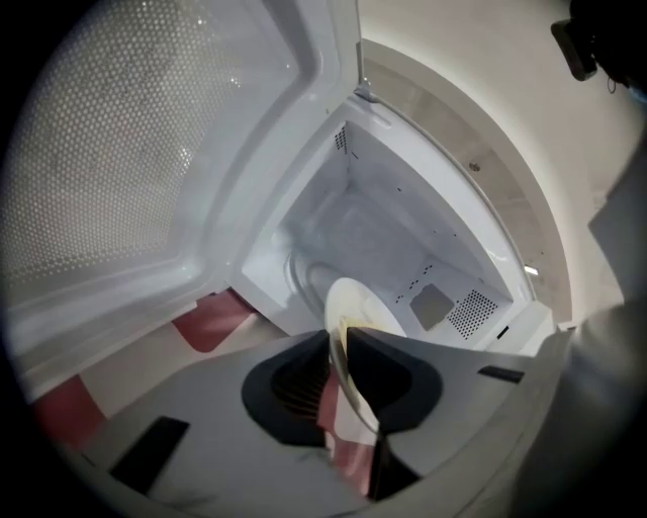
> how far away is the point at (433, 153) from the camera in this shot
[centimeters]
9.8cm
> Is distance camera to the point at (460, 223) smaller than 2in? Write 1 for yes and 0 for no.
0
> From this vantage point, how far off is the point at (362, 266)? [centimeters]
39.0cm
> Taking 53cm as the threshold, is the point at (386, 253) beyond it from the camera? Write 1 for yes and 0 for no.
0
